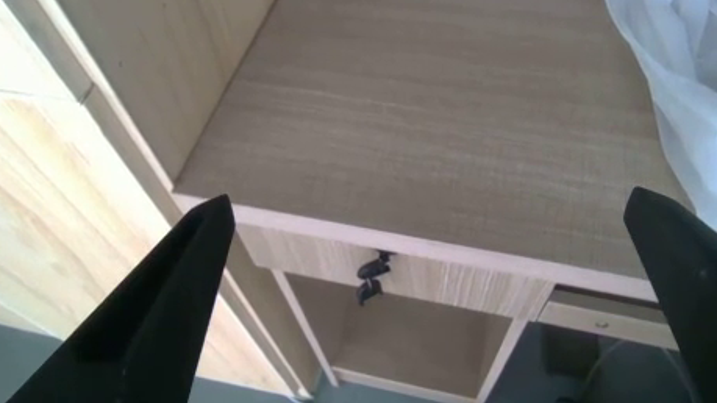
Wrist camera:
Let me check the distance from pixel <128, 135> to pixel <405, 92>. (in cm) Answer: 23.8
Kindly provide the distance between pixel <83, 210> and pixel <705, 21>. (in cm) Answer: 61.4
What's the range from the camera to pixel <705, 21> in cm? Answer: 49.2
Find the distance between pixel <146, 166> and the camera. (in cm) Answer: 40.6
